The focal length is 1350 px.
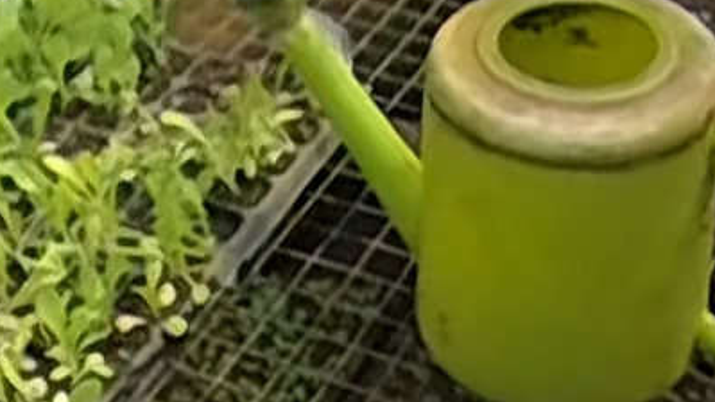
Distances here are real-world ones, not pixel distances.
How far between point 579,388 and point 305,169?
0.874 ft

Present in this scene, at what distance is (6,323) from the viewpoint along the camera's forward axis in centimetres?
75.1

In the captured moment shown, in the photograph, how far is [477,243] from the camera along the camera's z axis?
681 mm

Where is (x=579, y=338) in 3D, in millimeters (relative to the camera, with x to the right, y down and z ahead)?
(115, 71, 693)

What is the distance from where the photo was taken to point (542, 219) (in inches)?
25.74

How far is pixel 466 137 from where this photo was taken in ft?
2.159

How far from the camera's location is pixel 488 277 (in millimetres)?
686

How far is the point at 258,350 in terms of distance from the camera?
2.063m

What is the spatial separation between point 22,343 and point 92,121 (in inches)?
8.87

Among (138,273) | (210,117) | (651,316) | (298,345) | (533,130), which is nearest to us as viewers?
(533,130)

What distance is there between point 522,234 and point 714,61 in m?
0.129

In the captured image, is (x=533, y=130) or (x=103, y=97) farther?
(x=103, y=97)

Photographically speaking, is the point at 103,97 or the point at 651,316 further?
the point at 103,97

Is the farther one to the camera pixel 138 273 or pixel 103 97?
pixel 103 97

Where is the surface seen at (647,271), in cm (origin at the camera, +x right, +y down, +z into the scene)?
(14.6, 3.6, 67.8)

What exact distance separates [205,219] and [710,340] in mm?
296

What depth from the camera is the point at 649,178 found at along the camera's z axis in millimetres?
635

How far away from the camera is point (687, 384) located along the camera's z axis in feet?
2.445

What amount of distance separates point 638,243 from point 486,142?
9.1 centimetres

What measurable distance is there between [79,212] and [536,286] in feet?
0.916

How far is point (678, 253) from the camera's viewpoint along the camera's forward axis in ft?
2.209

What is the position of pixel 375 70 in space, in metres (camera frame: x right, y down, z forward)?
(0.014, -0.100, 1.046)

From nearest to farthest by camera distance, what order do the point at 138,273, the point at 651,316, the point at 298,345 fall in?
the point at 651,316 < the point at 138,273 < the point at 298,345
